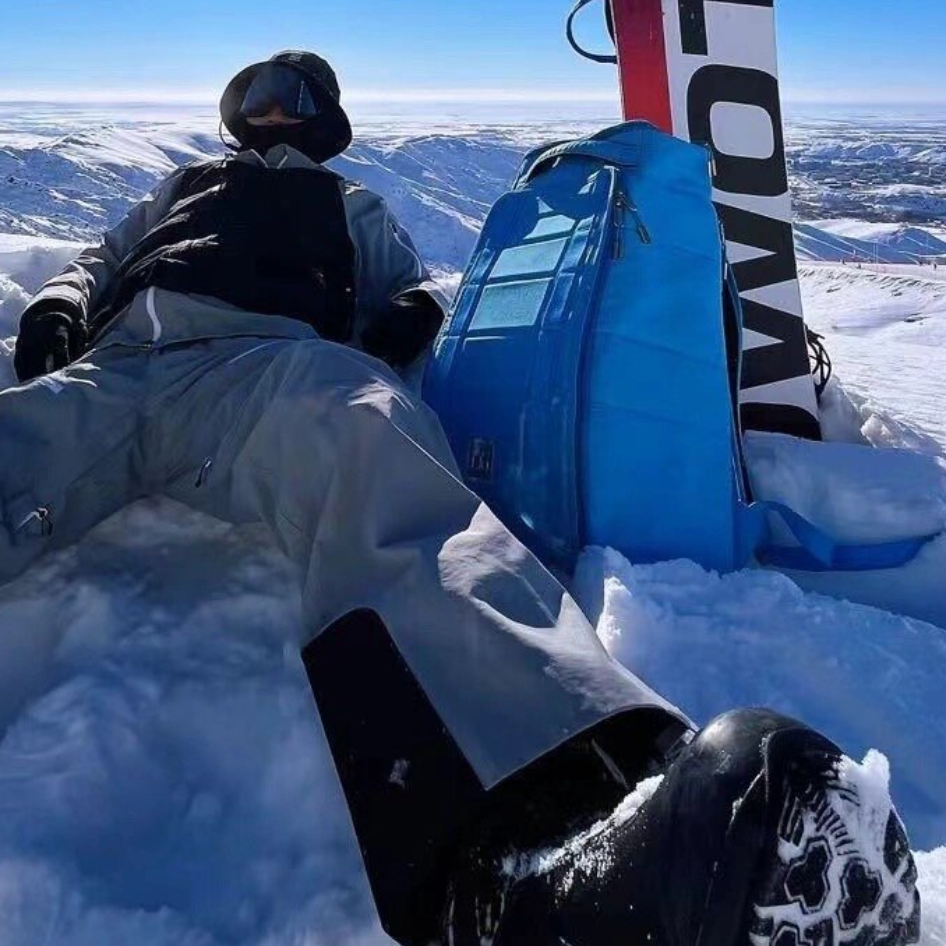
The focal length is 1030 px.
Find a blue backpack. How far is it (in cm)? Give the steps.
Location: (617, 367)
Edge pixels: (518, 177), (726, 571)
Span in pixels = √((726 - 518)² + (571 - 177)²) = 446 px
Actual span ≈ 51.0 cm
Depth = focal length · actual span / span in pixels = 1030 · 51.0 / 446 = 117.8 cm
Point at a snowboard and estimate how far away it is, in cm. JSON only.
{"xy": [701, 2], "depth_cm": 189.5}
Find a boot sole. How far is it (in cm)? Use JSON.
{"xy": [826, 939], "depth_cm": 55.1}
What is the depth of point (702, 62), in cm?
189.6
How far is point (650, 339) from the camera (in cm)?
117.1
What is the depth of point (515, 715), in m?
0.678
